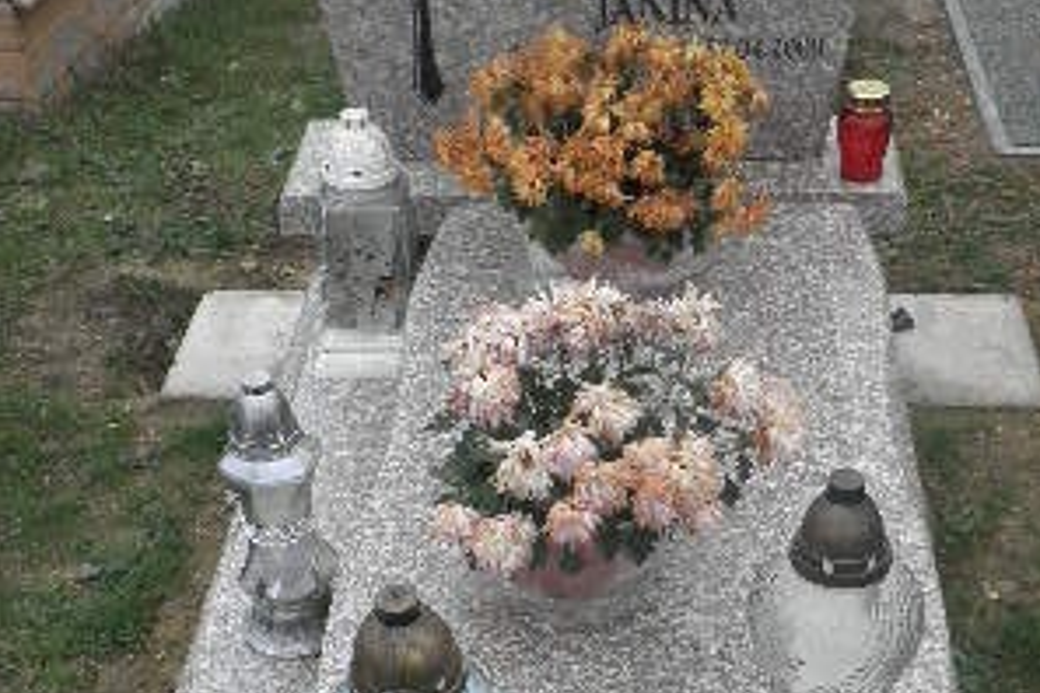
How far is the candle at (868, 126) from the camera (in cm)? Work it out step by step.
Edges: (864, 77), (864, 187)
Real size ≈ 15.9 cm
Apparent size = 187 - 77 = 110 px
Focal length ≈ 1750 px
Distance = focal length * real size / apparent size = 1750 * 15.9 / 110 = 253.0 cm
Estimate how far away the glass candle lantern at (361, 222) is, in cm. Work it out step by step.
Edges: (365, 109), (365, 339)
Real size ≈ 30.2 cm
Apparent size = 339 - 109 = 230 px
Distance = focal length * real size / apparent size = 1750 * 30.2 / 230 = 229.8 cm
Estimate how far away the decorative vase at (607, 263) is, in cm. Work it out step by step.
Edges: (526, 247), (706, 261)
Real size ≈ 24.1 cm
Apparent size = sqrt((706 - 526)^2 + (261 - 247)^2) = 181 px
Distance = focal length * real size / apparent size = 1750 * 24.1 / 181 = 233.0 cm
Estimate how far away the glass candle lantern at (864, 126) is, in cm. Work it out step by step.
Edges: (864, 77), (864, 187)
Real size ≈ 15.8 cm
Apparent size = 187 - 77 = 110 px
Distance = focal length * real size / apparent size = 1750 * 15.8 / 110 = 251.4 cm
